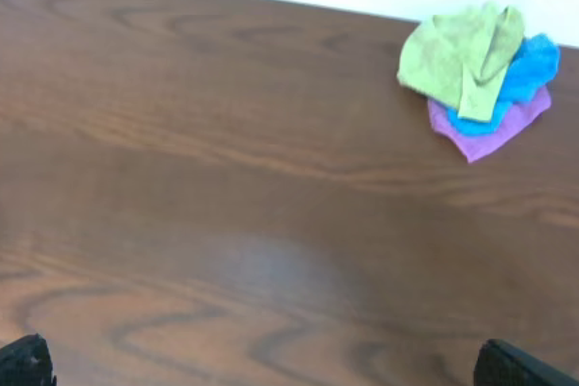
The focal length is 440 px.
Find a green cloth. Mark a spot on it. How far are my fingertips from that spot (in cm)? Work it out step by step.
Where the fingertips would meet: at (256, 373), depth ≈ 9.5 cm
Green cloth: at (460, 46), depth ≈ 54.1 cm
Forward = object depth - fingertip depth = 54.1 - 9.5 = 44.6 cm
Right of the fingertips ≈ 25.3 cm
Down from the fingertips ≈ -24.1 cm
Total distance = √(forward² + right² + down²) = √(44.6² + 25.3² + (-24.1)²) = 56.7 cm
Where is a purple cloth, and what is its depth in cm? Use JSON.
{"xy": [475, 146], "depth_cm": 55.3}
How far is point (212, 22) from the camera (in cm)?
67.4
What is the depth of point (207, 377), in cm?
40.4
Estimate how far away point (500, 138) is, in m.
0.563
